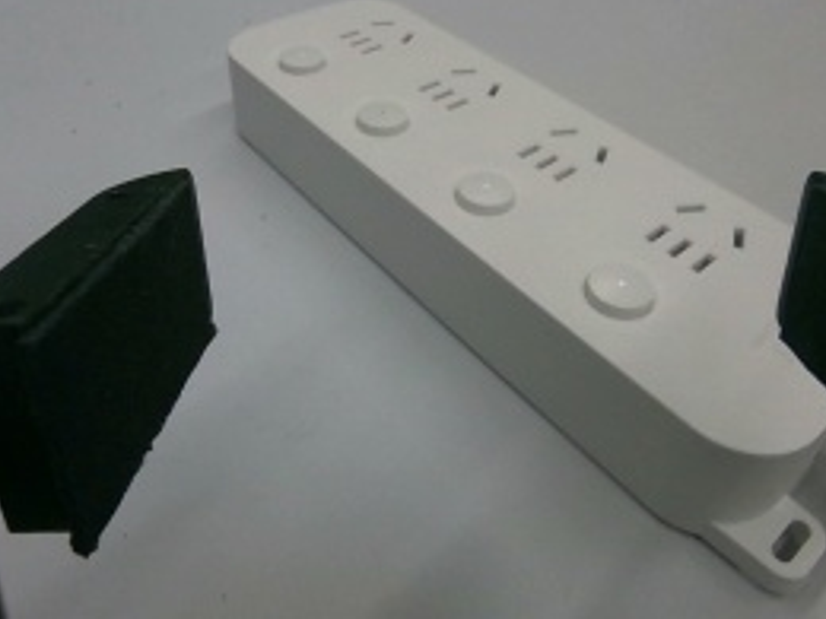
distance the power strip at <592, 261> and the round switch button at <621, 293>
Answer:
1.2 cm
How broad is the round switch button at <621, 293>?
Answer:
1.5 cm
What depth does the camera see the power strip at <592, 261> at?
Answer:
15.6 cm
